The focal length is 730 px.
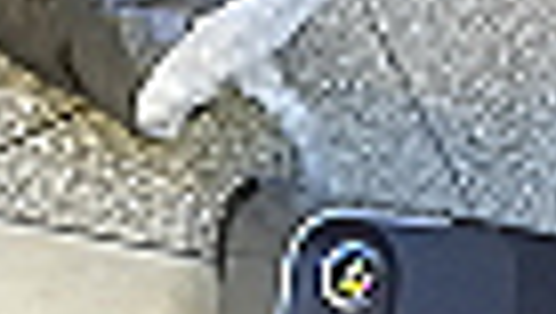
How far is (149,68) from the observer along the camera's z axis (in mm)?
656

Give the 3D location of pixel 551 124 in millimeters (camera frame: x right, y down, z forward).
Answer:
(387, -46, 990)

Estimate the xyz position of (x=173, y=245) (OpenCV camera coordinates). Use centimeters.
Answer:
(-11.8, 10.4, 88.1)

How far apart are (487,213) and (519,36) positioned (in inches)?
9.90

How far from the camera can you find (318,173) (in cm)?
90.9

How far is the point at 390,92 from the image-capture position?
3.076 ft

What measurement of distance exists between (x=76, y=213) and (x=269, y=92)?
0.26 metres

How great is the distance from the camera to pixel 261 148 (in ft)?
2.98

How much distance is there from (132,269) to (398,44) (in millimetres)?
427

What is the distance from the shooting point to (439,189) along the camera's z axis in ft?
3.12

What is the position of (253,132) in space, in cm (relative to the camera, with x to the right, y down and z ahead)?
(-2.7, -2.9, 90.9)

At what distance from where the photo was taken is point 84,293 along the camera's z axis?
85.5 cm

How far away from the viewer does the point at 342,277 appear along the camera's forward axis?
570mm

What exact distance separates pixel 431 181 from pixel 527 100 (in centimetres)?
18.6

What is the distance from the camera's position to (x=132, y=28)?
654 mm

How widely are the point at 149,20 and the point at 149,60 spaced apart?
0.112 ft

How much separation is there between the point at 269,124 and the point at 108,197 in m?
0.20

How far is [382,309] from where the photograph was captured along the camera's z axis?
574 millimetres
